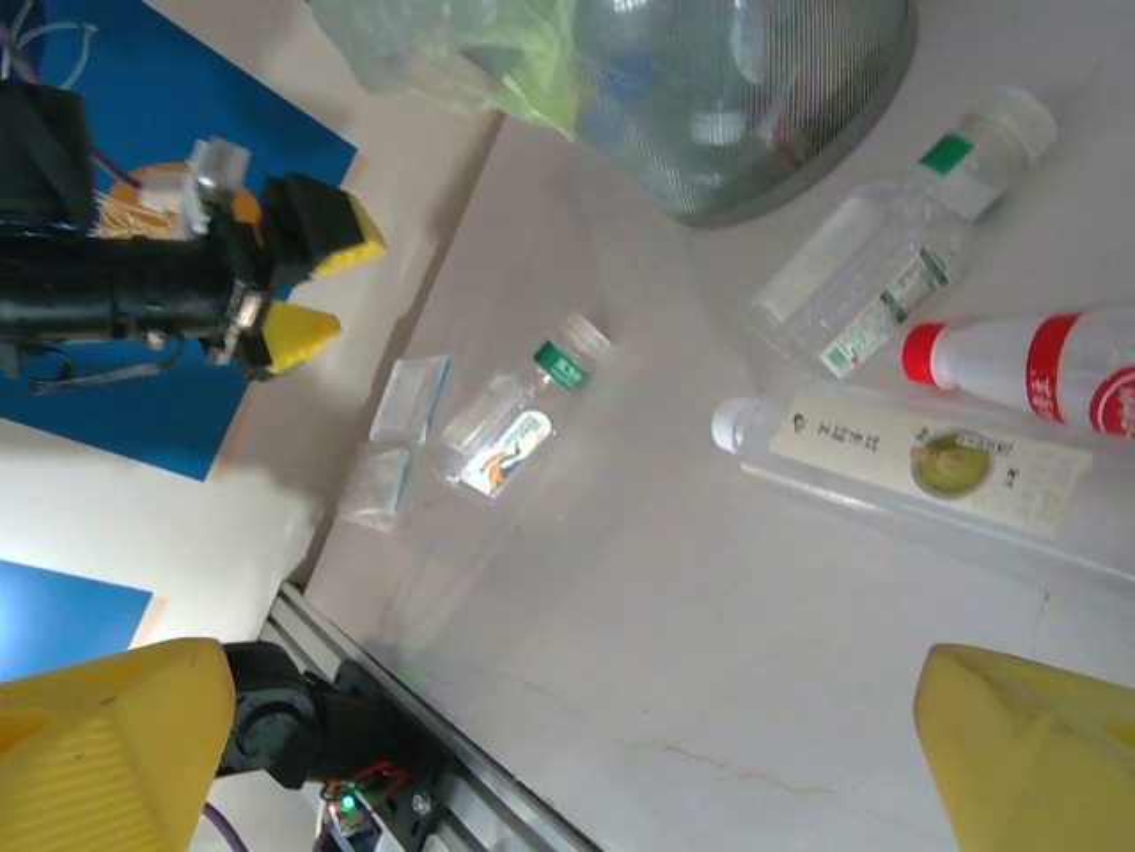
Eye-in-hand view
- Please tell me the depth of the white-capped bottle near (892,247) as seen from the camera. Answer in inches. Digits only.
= 13
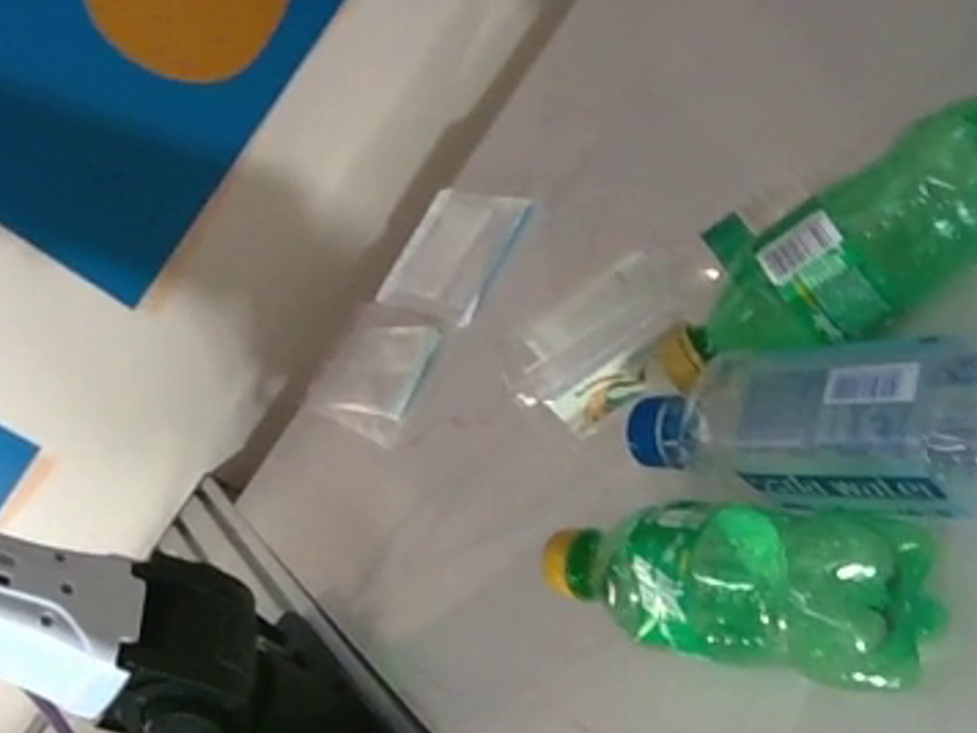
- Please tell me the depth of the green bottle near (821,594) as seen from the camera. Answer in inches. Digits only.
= 14
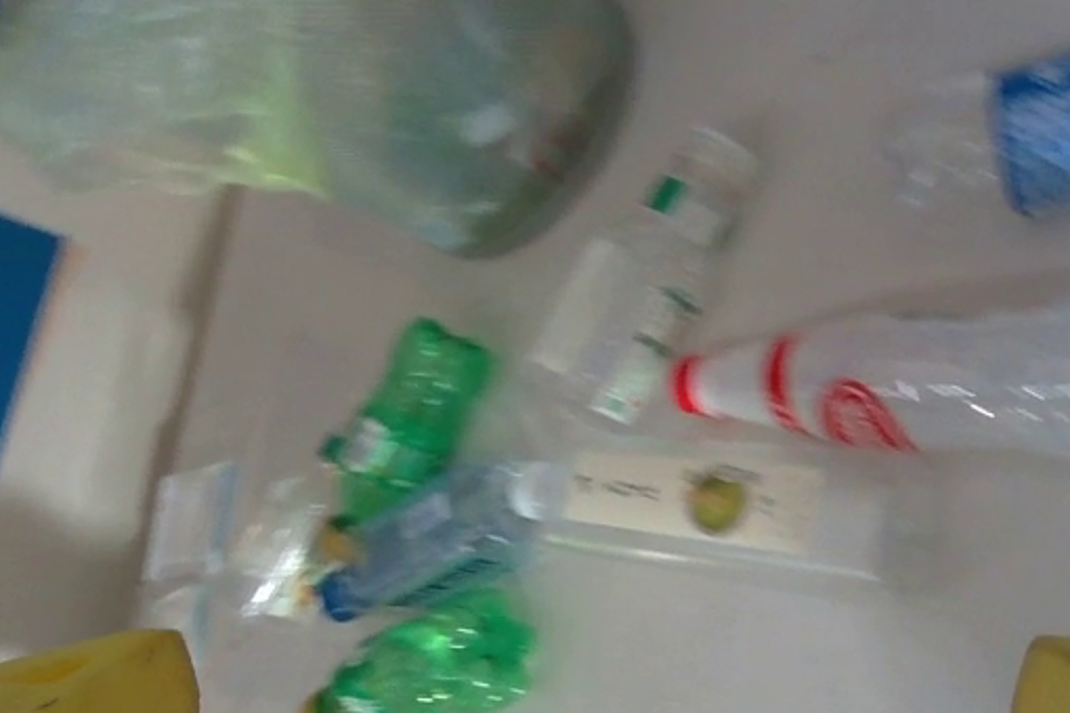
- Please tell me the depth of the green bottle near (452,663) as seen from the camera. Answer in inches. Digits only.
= 16
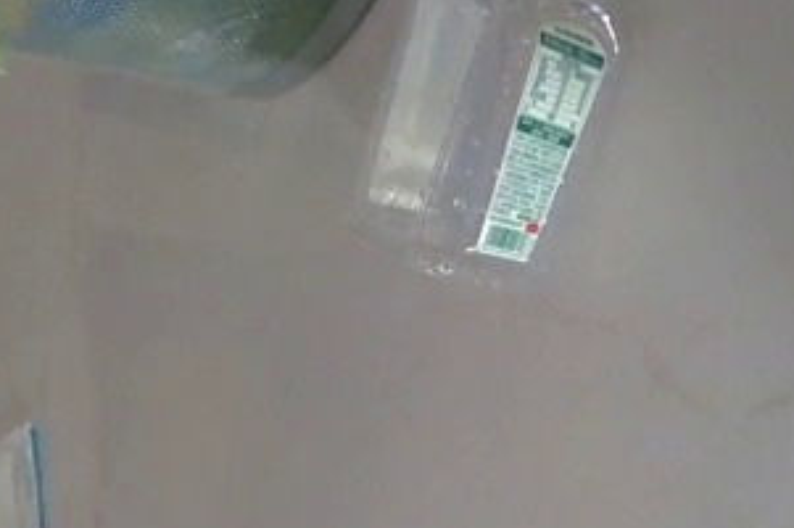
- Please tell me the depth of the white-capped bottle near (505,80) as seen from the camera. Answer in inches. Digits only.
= 13
